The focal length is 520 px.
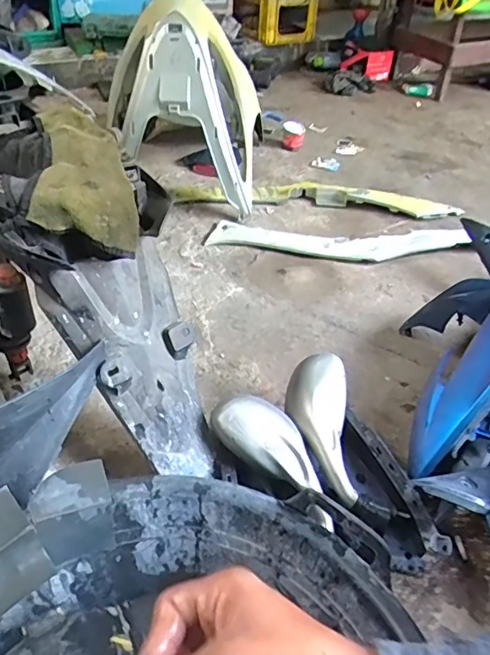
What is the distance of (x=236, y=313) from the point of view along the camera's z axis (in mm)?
1118

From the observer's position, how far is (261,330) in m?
1.08

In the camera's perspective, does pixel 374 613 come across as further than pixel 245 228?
No

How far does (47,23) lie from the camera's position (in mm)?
2050

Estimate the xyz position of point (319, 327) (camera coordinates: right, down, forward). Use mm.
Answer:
(156, -1, 1084)

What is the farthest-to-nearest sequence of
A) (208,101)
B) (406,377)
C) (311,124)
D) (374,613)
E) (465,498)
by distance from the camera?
1. (311,124)
2. (208,101)
3. (406,377)
4. (465,498)
5. (374,613)

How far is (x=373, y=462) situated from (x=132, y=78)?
40.52 inches

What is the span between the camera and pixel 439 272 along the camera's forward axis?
1.23m

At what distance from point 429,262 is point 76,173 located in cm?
93.4

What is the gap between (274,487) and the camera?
75.5 centimetres

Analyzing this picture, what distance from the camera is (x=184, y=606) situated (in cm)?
28.2

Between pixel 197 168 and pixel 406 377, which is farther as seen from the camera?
pixel 197 168

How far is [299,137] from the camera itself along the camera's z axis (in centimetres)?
168.3

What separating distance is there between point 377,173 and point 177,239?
67.7 cm

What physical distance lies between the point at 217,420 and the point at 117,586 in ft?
0.87

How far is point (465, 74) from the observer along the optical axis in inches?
87.47

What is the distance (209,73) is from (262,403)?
0.84 meters

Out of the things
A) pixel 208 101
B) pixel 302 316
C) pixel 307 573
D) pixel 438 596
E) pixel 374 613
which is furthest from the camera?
pixel 208 101

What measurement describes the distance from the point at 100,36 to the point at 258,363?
5.275 feet

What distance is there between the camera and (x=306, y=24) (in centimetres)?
221.2

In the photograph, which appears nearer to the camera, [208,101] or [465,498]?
[465,498]

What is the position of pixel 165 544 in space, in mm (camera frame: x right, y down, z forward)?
(-85, 231, 556)

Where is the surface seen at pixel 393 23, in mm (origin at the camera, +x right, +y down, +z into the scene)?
(623, -1276, 2190)
